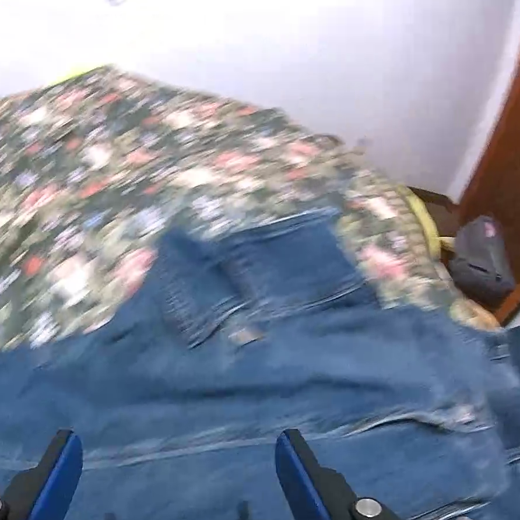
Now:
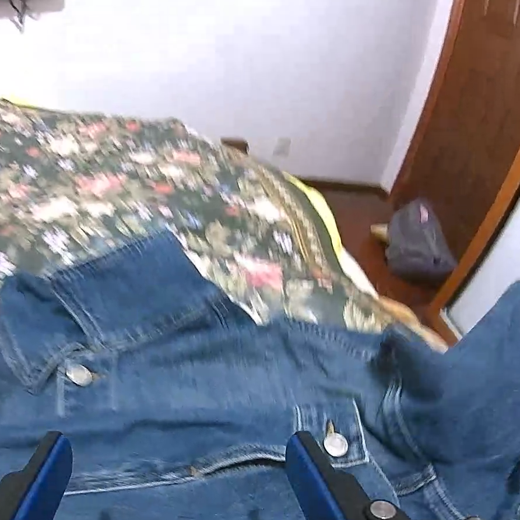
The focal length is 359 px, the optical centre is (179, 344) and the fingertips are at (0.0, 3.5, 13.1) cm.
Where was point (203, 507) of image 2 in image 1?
[365, 458]
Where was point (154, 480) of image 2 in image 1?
[322, 433]
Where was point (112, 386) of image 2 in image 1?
[275, 347]
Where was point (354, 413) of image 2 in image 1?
[480, 389]
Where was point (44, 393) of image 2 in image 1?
[204, 348]
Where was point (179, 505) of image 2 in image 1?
[344, 455]
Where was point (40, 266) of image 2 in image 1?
[189, 228]
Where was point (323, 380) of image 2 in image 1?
[449, 361]
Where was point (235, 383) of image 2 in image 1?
[379, 356]
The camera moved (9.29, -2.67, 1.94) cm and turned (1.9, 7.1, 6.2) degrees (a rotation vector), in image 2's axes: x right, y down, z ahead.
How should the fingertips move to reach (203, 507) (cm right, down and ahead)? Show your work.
Match in image 1: (365, 458)
Lens distortion: too large to triangulate
Depth: about 20.2 cm
Right of the camera: about 1.5 cm
Down from the camera: about 9.9 cm
From the fingertips = (right, down, depth) - fingertips = (1.5, 9.9, 20.2) - (0.0, 3.5, 13.1) = (1.5, 6.4, 7.1) cm
Would the fingertips close on that exact spot? no
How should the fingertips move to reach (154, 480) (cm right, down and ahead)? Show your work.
Match in image 1: (322, 433)
Lens distortion: too large to triangulate
Depth: about 21.5 cm
Right of the camera: about -1.5 cm
Down from the camera: about 8.6 cm
From the fingertips = (right, down, depth) - fingertips = (-1.5, 8.6, 21.5) - (0.0, 3.5, 13.1) = (-1.5, 5.1, 8.4) cm
Would the fingertips close on that exact spot? no
